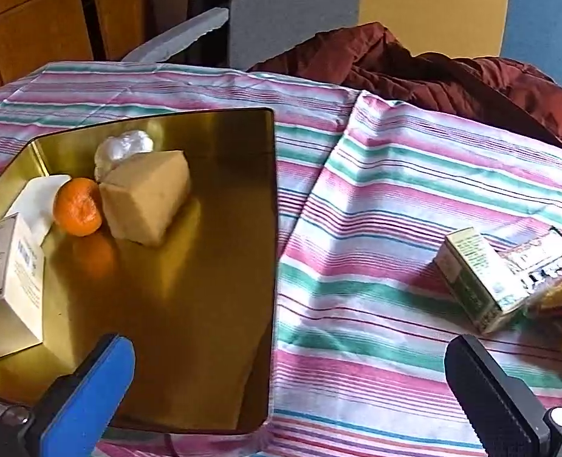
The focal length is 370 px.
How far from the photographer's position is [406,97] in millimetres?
510

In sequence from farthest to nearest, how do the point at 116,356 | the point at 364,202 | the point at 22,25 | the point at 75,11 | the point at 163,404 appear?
the point at 75,11, the point at 22,25, the point at 364,202, the point at 163,404, the point at 116,356

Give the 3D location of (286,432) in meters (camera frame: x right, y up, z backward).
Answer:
(0.003, -0.114, -0.186)

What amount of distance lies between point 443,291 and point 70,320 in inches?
10.72

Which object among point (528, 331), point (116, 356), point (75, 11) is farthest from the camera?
point (75, 11)

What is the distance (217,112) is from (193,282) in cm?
16.3

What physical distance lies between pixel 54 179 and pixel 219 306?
0.240m

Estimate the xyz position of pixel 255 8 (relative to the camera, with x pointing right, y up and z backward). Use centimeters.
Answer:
(-7.5, 62.4, -93.0)

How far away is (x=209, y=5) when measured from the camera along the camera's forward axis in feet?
3.358

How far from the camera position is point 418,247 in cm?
27.9

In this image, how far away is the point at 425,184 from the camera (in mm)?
334

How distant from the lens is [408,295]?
247 millimetres

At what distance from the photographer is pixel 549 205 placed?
12.41 inches

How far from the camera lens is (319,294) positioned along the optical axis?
26.3cm

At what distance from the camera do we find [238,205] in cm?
31.6

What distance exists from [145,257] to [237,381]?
0.127m

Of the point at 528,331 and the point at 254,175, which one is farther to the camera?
the point at 254,175

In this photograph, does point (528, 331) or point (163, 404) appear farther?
point (528, 331)

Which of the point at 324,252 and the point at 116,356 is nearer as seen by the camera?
the point at 116,356

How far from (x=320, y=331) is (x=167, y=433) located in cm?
12.3

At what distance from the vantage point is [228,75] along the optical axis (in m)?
0.517

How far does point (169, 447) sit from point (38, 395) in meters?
0.114

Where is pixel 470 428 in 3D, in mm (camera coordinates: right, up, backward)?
(111, -118, -177)
